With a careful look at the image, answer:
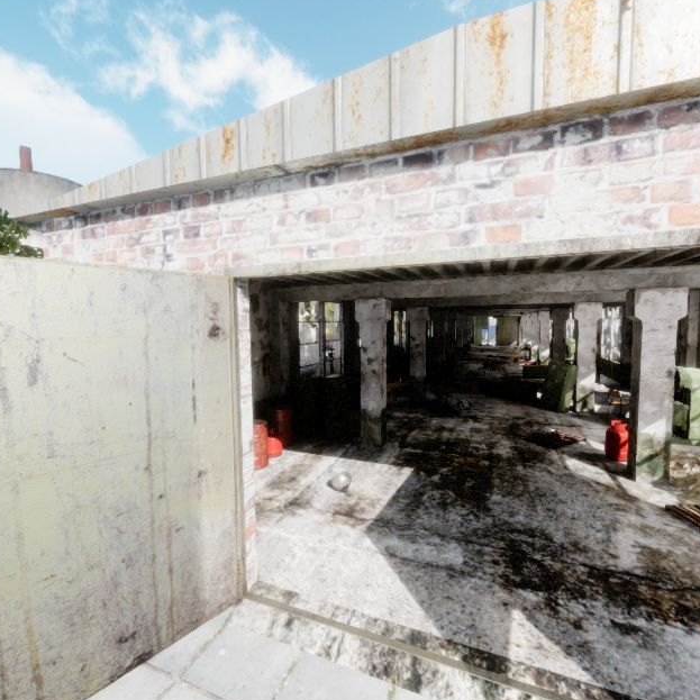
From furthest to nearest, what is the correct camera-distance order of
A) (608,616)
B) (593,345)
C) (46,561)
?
(593,345) → (608,616) → (46,561)

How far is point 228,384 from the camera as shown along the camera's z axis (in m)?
4.11

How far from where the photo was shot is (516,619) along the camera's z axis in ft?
13.3

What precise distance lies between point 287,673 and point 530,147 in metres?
5.31

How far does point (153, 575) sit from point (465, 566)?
384cm

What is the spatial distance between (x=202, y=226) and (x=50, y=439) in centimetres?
265

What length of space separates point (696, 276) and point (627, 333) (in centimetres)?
1227

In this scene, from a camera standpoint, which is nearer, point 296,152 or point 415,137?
point 415,137

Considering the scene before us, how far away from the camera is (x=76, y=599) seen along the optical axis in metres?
3.14

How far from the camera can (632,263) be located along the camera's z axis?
7.76 m

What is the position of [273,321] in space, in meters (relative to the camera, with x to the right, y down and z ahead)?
(-2.21, -0.83, 10.42)

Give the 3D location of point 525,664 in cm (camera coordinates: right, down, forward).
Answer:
(171, 306, 352)

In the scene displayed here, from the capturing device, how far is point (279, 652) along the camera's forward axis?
3.80 m

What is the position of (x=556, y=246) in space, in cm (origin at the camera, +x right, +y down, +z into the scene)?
(167, -84, 289)

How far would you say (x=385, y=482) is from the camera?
24.7 ft

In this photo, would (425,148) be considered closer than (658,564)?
Yes

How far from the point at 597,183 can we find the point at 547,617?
14.8ft

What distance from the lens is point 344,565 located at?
4976 millimetres

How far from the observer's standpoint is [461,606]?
167 inches

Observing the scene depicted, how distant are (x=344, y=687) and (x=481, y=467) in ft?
18.6

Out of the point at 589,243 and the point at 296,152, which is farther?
the point at 296,152

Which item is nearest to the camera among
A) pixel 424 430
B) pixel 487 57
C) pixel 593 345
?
pixel 487 57

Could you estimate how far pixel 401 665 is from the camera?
3574 millimetres
